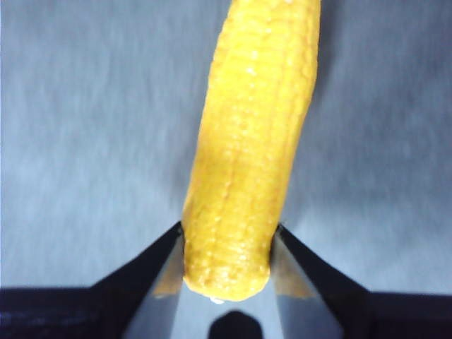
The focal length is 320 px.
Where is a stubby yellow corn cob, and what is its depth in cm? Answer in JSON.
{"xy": [264, 63], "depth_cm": 10.8}
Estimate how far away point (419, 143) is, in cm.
14.5
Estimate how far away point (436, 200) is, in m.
0.152
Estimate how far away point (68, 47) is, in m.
0.144
